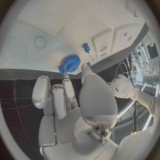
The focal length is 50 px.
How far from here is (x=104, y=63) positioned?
1.059ft

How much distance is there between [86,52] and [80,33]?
0.225ft

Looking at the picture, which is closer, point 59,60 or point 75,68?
point 59,60

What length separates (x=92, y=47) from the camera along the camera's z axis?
12.6cm

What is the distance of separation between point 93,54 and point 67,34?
0.383ft

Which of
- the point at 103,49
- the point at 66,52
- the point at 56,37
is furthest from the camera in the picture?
the point at 103,49

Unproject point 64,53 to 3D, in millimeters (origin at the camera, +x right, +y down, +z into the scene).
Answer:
(-39, -55, 111)

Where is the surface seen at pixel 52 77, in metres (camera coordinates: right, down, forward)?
(-0.144, -0.010, 0.223)

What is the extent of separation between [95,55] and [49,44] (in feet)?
0.533

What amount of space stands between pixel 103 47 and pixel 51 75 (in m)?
0.222

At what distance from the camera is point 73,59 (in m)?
0.125

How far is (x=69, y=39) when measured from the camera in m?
0.079

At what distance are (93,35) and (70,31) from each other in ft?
0.171

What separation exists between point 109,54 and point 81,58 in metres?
0.150

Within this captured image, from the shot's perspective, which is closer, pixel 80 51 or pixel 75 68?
pixel 80 51

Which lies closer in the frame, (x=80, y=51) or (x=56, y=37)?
(x=56, y=37)

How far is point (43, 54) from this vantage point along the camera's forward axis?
0.079m

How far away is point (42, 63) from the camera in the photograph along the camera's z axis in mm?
100

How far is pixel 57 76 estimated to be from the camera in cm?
23.2

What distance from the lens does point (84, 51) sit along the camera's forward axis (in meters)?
0.109

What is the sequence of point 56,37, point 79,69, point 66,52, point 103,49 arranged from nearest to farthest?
point 56,37 < point 66,52 < point 103,49 < point 79,69

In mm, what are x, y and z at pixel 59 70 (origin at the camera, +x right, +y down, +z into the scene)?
(-72, -26, 153)

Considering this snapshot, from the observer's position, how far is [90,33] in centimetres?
7.9
